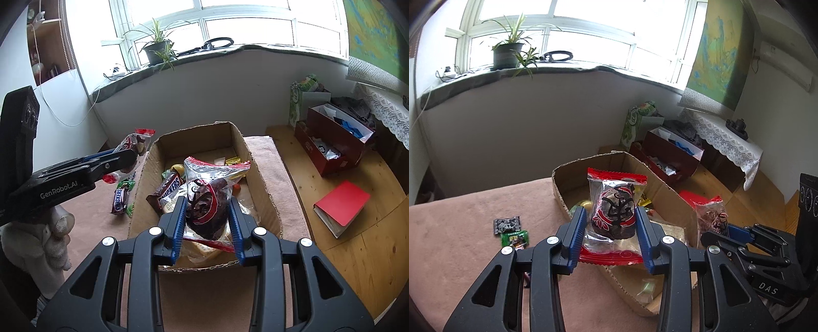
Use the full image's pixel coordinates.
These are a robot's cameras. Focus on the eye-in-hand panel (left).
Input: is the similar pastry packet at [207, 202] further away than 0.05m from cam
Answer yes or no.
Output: yes
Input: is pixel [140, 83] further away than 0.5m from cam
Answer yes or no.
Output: yes
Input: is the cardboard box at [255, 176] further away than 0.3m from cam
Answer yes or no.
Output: no
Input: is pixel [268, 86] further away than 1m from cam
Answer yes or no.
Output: no
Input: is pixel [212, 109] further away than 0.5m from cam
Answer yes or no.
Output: yes
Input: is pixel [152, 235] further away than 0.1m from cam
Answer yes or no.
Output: no
